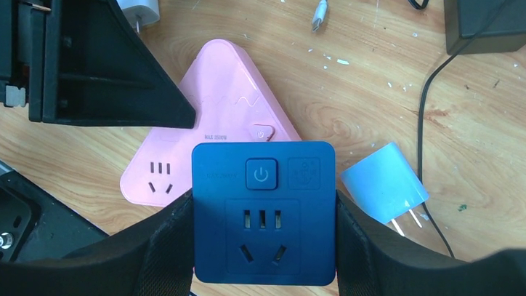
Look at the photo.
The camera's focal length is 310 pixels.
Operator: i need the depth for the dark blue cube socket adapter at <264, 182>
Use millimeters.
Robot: ~123 millimeters
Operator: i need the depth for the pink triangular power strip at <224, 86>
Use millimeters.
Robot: ~203 millimeters
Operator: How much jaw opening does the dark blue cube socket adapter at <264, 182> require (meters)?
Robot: ~0.056 meters
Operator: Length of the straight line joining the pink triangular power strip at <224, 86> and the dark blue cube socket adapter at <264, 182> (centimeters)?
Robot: ~10.2 centimeters
